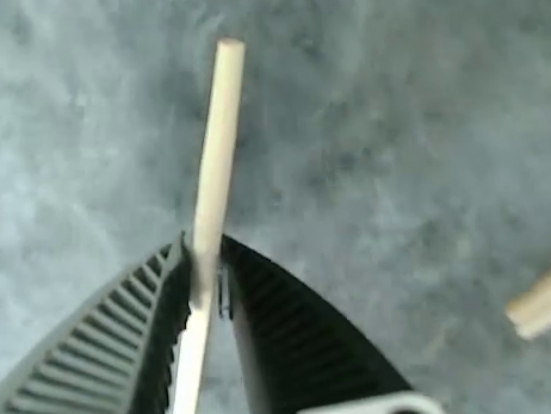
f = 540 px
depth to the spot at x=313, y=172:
13.3 cm
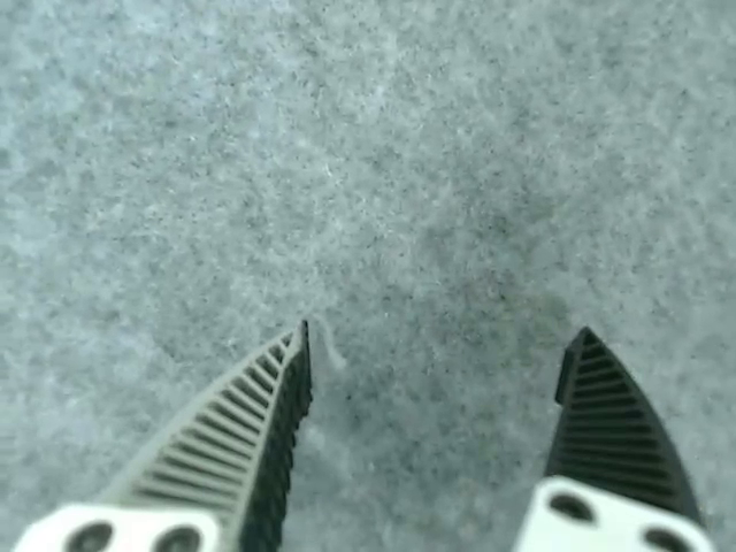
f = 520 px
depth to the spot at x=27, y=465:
12.3 cm
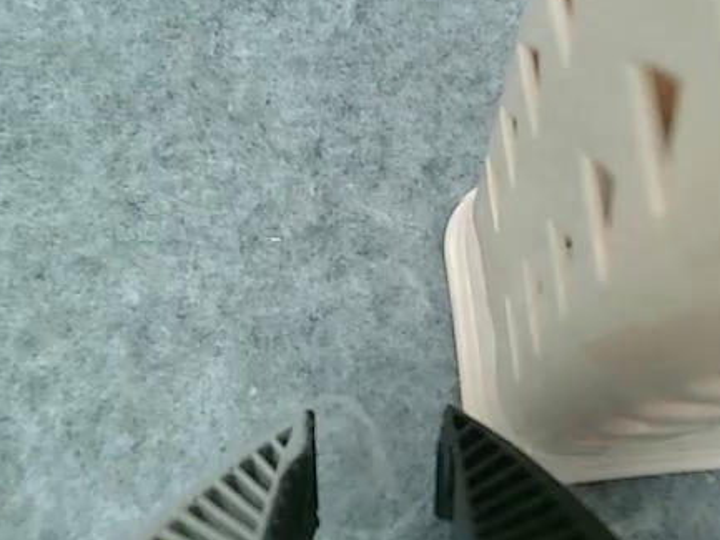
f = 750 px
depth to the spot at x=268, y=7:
18.2 cm
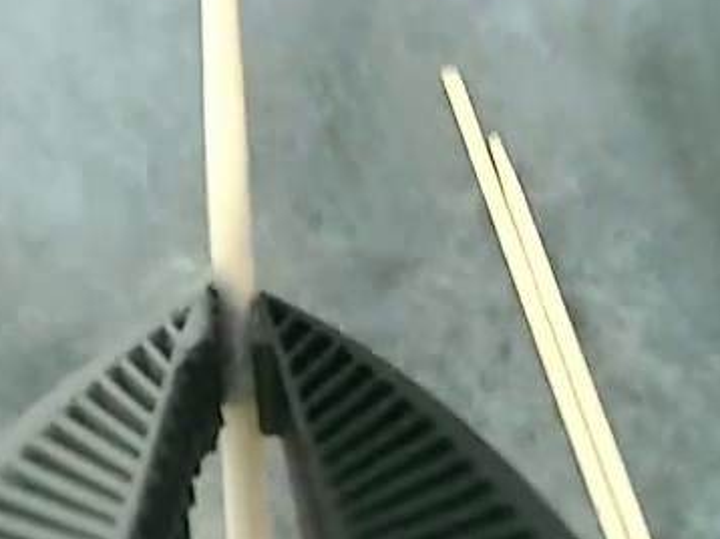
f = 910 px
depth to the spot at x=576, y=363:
22.6 cm
